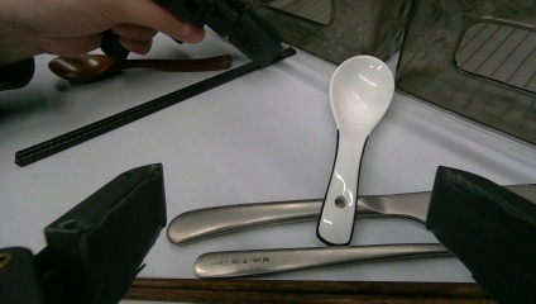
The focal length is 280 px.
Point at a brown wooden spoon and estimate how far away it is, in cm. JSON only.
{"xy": [90, 67], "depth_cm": 26.0}
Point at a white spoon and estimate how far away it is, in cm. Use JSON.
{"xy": [362, 86], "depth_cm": 18.8}
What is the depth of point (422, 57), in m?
0.17
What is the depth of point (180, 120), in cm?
21.3
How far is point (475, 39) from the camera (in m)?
0.21
